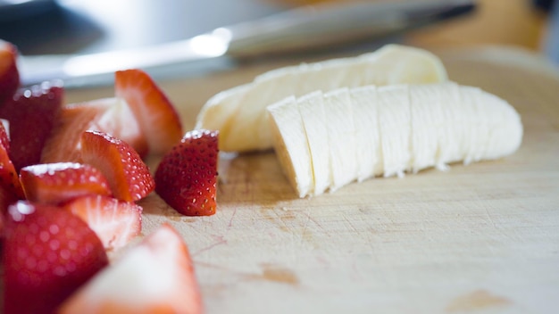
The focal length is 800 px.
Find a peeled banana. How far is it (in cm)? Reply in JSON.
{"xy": [387, 131], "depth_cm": 27.4}
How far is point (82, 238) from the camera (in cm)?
22.3
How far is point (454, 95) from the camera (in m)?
0.282
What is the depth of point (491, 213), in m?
0.258
